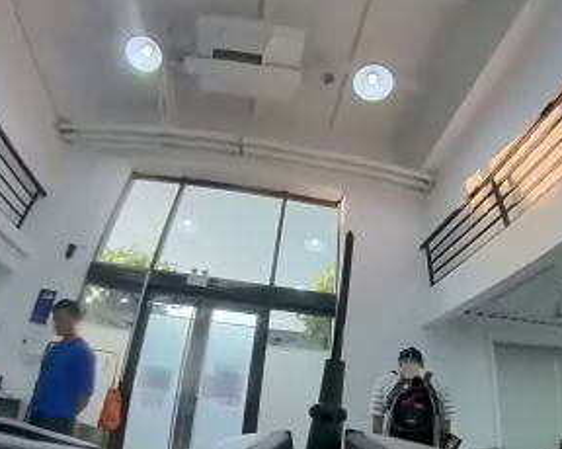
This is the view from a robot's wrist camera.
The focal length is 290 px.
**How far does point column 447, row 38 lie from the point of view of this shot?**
3.80 m

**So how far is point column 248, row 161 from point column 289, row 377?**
3.38 m

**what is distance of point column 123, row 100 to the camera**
4.94 m

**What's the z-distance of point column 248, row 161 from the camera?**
4.90 m

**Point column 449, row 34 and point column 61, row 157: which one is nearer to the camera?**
point column 449, row 34

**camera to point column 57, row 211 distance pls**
4.13 m

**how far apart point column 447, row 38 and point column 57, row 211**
6.41 m

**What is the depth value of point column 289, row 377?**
3.39 m

